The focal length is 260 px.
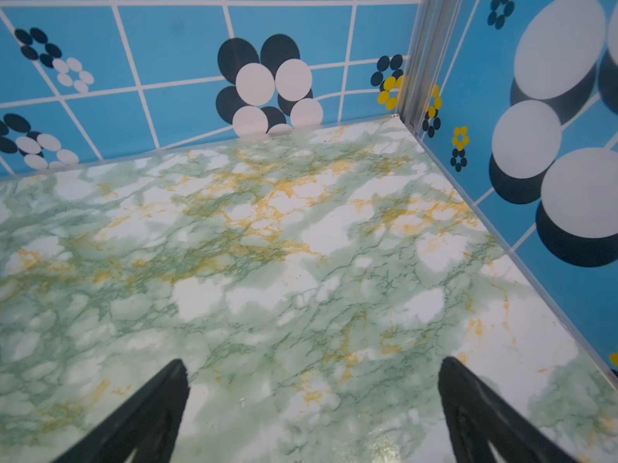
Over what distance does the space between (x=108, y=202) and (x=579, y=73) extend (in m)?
0.499

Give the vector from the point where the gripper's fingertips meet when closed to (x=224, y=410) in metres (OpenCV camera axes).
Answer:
(-0.060, 0.075, 0.096)

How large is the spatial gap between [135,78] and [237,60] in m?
0.132

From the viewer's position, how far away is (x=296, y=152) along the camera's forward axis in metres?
0.365

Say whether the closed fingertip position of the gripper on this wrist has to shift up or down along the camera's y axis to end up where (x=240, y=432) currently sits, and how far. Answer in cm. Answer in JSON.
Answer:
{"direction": "down", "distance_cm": 8.4}

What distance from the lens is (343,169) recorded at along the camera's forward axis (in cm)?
34.4

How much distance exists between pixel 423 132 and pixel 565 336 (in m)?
0.333

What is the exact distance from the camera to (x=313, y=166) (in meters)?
0.348

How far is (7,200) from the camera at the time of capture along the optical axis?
308 mm

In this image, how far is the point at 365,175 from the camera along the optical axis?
1.109 ft

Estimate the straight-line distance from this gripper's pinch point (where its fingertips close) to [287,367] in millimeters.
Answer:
125

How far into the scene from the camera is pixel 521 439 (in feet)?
0.205

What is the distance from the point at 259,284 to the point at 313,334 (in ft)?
0.218

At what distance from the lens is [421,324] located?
22.9 cm

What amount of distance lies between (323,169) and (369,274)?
0.496 ft

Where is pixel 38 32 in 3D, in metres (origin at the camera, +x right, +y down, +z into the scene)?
(-0.297, -0.204, 0.275)

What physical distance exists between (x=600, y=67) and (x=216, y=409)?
40.1 centimetres

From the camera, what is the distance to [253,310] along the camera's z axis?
9.21 inches

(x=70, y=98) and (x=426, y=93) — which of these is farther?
(x=426, y=93)

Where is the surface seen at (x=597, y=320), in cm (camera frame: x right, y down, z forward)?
(27.6, 8.0, 25.3)

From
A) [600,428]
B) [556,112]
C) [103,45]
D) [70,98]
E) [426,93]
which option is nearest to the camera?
[600,428]

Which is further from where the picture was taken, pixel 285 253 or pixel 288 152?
pixel 288 152

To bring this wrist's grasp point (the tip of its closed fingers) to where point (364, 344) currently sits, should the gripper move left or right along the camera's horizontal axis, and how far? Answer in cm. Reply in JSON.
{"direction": "right", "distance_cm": 4.9}

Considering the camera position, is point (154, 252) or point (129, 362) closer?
point (129, 362)

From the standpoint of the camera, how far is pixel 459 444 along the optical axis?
83 millimetres

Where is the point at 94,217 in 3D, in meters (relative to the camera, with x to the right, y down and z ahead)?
(-0.248, -0.016, 0.295)

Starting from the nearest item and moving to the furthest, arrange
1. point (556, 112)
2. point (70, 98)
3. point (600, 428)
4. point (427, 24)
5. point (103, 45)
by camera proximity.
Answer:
point (600, 428) → point (556, 112) → point (103, 45) → point (70, 98) → point (427, 24)
